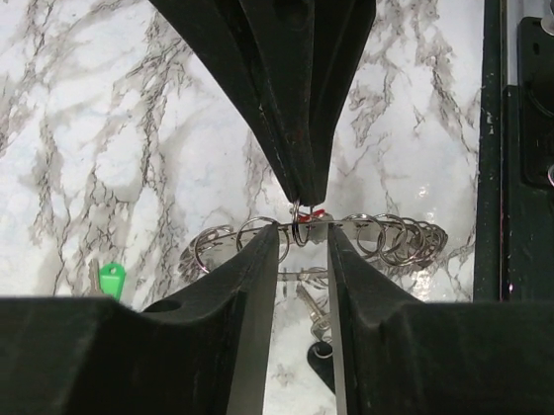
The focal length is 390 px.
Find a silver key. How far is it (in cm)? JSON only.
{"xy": [320, 318], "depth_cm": 31.2}
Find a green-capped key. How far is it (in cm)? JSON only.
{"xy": [113, 274], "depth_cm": 32.4}
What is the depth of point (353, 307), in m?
0.074
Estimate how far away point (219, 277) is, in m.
0.093
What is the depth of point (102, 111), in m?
0.384
